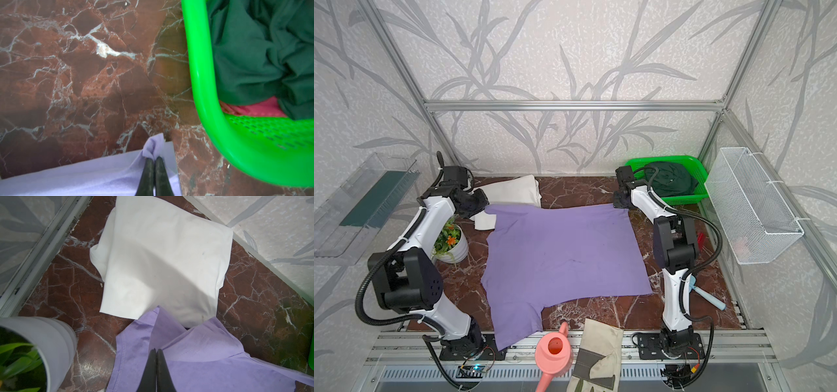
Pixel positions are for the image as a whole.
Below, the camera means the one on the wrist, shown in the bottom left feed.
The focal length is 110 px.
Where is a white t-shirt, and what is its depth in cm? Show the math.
Pixel: (161, 263)
Edges: (93, 245), (224, 279)
Size in the image = √((224 - 93)² + (279 - 245)²) = 135 px
Real size ≈ 31.1 cm
Distance from the camera = focal length × real size / size in the image = 110 × 31.1 / 135 = 25.3 cm
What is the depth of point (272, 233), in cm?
31.1
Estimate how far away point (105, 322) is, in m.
0.235
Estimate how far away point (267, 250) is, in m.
0.360
